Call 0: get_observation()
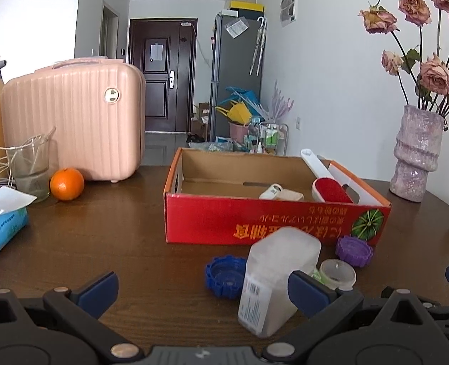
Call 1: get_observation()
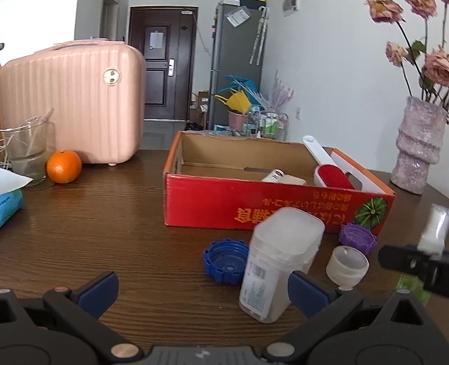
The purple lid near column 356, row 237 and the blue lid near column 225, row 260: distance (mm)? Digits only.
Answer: 179
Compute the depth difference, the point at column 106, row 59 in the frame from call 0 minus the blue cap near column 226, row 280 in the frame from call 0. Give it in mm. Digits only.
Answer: 225
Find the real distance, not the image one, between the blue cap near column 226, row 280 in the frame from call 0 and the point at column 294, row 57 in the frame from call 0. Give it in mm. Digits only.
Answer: 2080
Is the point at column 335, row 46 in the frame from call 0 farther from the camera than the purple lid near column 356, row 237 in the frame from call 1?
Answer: Yes
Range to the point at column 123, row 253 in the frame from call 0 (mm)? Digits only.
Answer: 296
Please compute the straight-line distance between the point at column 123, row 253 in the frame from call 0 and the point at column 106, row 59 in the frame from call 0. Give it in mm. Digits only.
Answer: 416
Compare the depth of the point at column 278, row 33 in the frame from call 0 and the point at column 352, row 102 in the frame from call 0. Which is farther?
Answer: point at column 278, row 33 in the frame from call 0
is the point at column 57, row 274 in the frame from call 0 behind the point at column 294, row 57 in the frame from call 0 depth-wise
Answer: No
